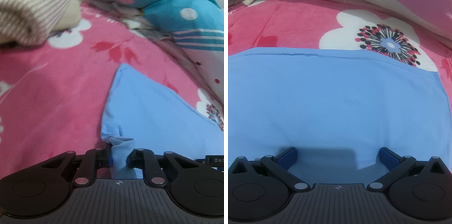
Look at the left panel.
* **distance the light blue garment at [155, 113] to the pink flowered bedspread at [41, 96] (cm):** 17.9
* **estimated 3D distance, pixel [59, 196] to pixel [38, 123] (cm):** 10.0
* **nearest pick (the light blue garment at [155, 113], the pink flowered bedspread at [41, 96]):** pink flowered bedspread
* **pixel [145, 55] z distance from camera (cm):** 30.7
* **pixel [30, 79] depth (cm):** 14.6
* **shallower of pixel [59, 196] and pixel [72, 103]:** pixel [59, 196]
* **estimated 3D distance, pixel [145, 55] to pixel [58, 160] (cm):** 31.8
